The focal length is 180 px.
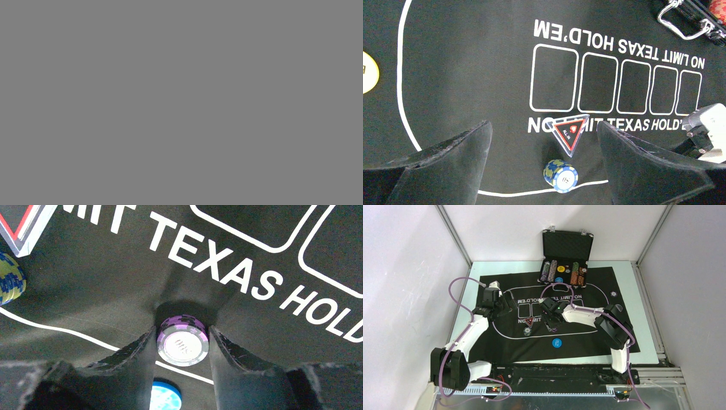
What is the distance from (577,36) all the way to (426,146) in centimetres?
24.9

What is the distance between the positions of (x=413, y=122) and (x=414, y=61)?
7.0 cm

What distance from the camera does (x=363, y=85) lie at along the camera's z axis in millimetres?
187

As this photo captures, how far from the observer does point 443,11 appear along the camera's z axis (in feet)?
0.68

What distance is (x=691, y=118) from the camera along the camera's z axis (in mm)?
195

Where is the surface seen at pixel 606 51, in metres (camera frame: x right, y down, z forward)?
(0.098, -0.083, 0.296)

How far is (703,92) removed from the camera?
1.332 feet

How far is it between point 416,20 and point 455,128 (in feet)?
0.42

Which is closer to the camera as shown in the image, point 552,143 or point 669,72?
point 552,143

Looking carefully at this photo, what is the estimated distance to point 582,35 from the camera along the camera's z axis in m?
0.28

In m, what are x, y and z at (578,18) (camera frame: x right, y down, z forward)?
(0.048, -0.126, 0.271)

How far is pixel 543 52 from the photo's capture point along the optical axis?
257 mm

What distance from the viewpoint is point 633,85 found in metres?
0.33

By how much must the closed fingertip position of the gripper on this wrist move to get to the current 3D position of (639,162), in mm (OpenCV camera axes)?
(44, 9, -69)

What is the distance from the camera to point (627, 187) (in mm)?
93

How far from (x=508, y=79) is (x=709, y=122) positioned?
0.23 metres

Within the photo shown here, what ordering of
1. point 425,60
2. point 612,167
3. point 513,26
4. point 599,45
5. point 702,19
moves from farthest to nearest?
1. point 702,19
2. point 599,45
3. point 513,26
4. point 425,60
5. point 612,167

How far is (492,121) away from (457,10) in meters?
0.14

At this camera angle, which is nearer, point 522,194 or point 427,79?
point 427,79

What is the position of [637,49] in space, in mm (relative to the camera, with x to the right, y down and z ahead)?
(161, -95, 320)

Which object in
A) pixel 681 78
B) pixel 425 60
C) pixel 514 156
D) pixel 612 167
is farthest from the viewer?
pixel 681 78

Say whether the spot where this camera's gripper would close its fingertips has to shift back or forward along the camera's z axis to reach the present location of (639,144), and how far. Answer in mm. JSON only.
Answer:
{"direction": "back", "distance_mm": 57}

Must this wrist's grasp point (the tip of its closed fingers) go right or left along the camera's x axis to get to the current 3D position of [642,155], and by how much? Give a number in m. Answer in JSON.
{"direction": "right", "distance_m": 0.044}

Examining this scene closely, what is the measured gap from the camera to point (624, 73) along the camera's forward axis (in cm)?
31.6

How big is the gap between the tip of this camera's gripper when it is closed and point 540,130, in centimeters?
12.1

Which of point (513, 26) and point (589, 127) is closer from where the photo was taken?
point (513, 26)

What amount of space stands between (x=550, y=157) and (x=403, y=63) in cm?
22.0
